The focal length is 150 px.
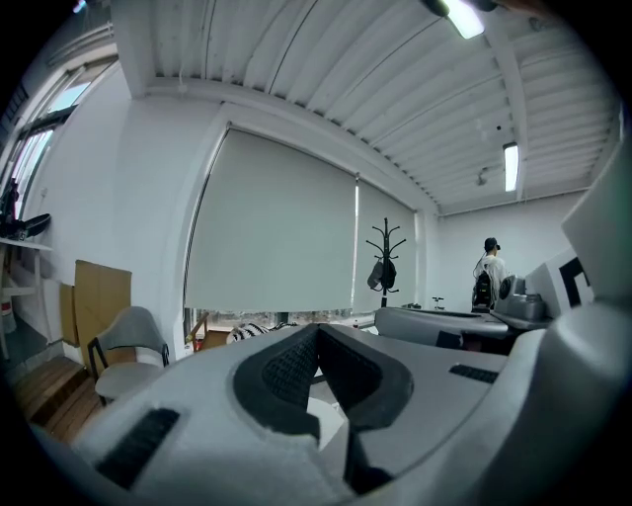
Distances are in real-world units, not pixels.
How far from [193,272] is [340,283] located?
1.482 metres

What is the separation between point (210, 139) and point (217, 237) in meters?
0.882

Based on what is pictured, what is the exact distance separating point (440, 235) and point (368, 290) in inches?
106.80

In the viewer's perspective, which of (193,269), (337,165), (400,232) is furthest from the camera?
(400,232)

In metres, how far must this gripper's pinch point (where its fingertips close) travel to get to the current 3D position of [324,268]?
1.518

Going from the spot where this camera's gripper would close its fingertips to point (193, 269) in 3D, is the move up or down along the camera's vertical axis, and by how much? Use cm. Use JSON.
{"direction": "down", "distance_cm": 8.6}

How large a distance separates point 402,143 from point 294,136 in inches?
57.65

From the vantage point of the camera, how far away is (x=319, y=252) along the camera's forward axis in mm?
1606

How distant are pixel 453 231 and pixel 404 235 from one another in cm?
166.7

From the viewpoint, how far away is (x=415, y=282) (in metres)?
2.590

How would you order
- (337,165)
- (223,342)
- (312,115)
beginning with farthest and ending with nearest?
(337,165)
(312,115)
(223,342)

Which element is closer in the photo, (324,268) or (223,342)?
(223,342)

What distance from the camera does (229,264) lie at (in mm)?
1175

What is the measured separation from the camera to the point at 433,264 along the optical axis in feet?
8.755

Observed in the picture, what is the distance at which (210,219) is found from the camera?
3.678 ft

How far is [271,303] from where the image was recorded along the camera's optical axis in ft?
4.321

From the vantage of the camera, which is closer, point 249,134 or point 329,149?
point 249,134

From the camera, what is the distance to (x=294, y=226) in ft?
4.898

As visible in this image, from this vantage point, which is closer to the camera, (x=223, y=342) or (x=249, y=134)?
(x=223, y=342)

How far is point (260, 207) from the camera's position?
52.70 inches

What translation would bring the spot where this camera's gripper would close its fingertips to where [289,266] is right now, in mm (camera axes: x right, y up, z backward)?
(-267, -83, -1326)

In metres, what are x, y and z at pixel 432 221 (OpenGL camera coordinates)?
(2.589, 0.687, -2.818)

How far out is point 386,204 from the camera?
7.543 ft

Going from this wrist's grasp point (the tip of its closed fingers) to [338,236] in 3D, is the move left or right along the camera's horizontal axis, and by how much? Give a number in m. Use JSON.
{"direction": "right", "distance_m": 0.250}

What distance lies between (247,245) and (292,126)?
1414 mm

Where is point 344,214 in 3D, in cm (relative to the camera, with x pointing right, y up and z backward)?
(34.7, 47.0, -181.6)

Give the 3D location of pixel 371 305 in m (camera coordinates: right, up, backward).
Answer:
(0.771, -0.746, -1.942)
